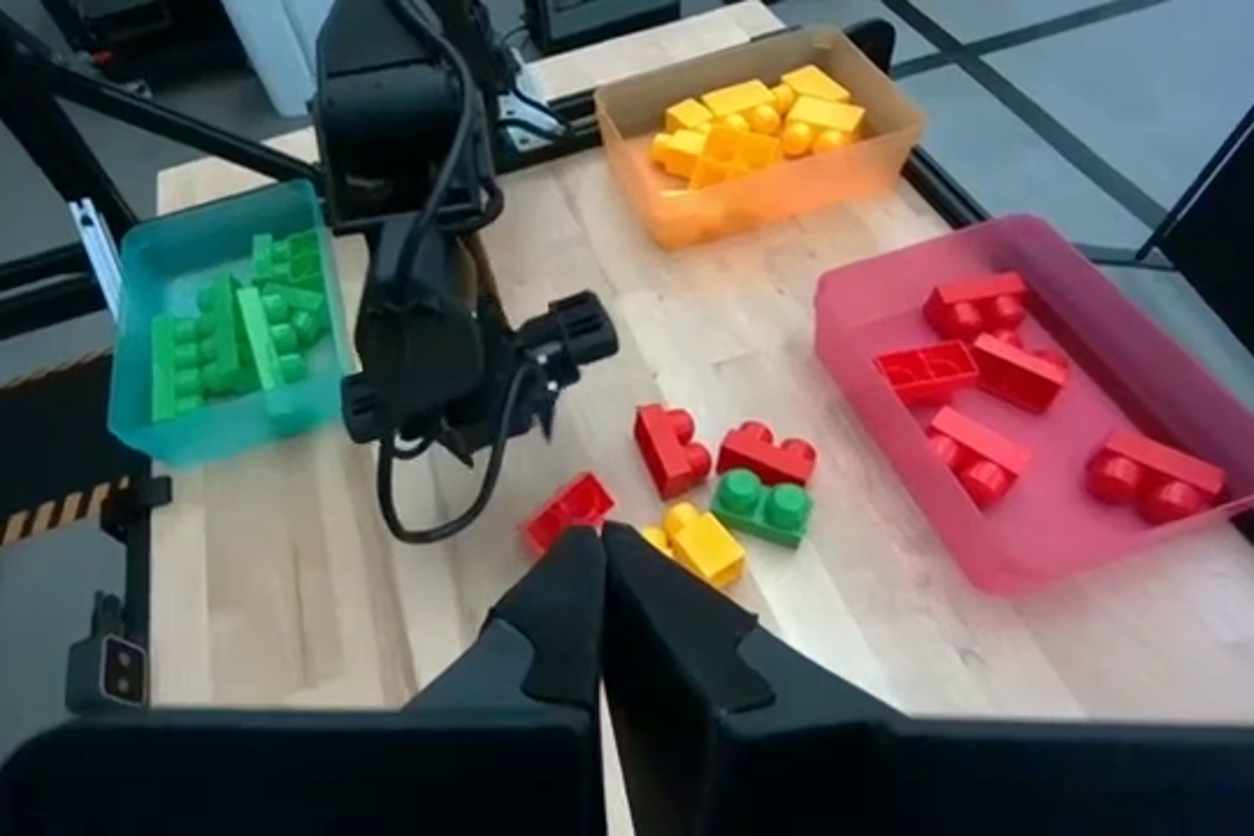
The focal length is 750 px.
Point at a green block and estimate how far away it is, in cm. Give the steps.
Location: (758, 509)
Edges: (715, 490), (806, 521)
Apparent size = sqrt((806 - 715)**2 + (521 - 490)**2) = 96 px
Real size ~ 6.1 cm
Depth = focal length * real size / apparent size = 750 * 6.1 / 96 = 47.7 cm
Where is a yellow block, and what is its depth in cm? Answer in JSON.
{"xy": [811, 82], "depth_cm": 73.5}
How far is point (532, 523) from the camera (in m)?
0.52
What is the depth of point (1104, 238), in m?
1.67
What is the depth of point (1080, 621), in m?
0.46
